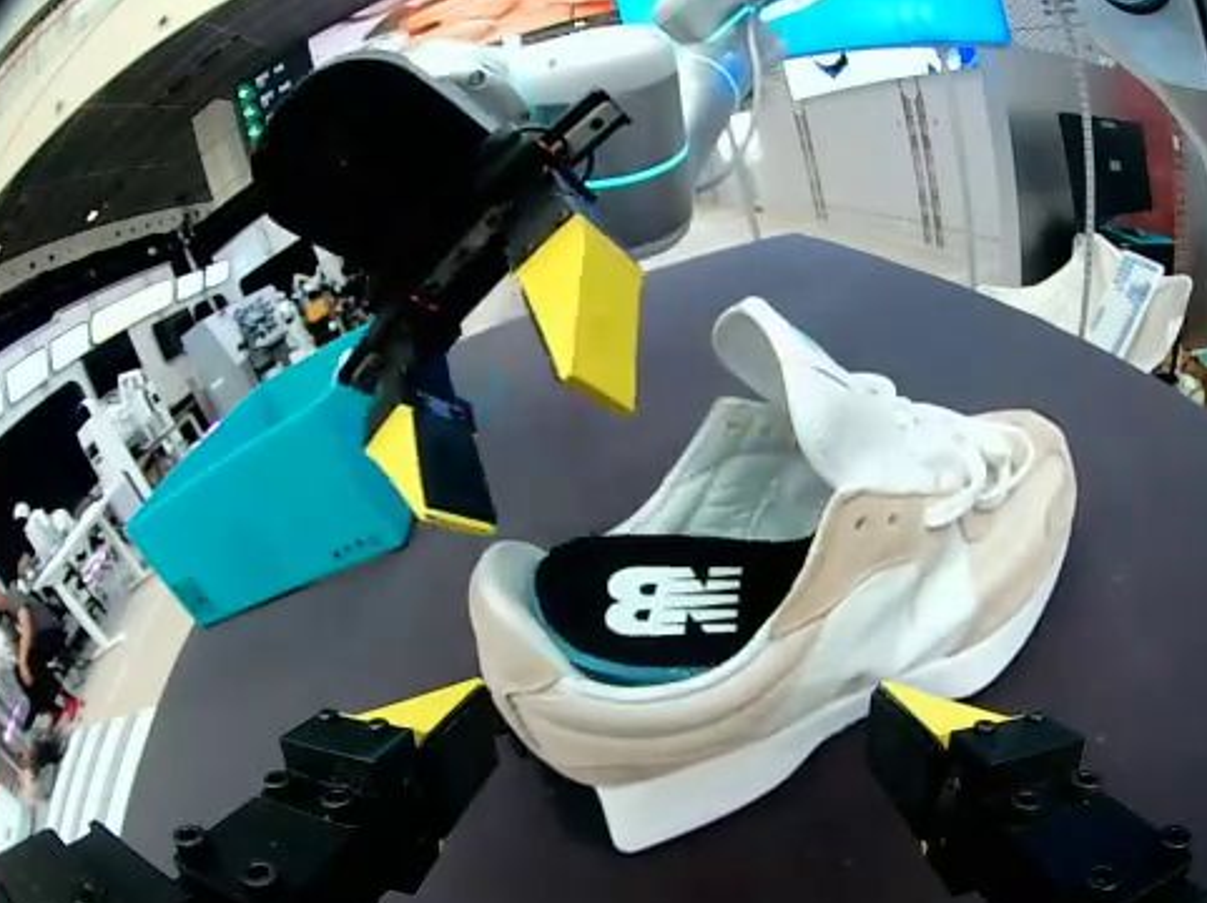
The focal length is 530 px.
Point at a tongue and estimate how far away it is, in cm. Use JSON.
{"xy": [849, 437], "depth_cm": 13.8}
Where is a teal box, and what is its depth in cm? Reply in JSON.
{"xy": [279, 502], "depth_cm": 33.7}
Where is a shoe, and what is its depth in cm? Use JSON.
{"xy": [844, 538], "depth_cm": 13.5}
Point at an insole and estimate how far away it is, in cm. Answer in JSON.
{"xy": [643, 608], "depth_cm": 15.9}
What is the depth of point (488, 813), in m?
0.20
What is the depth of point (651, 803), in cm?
16.2
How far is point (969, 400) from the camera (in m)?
0.36
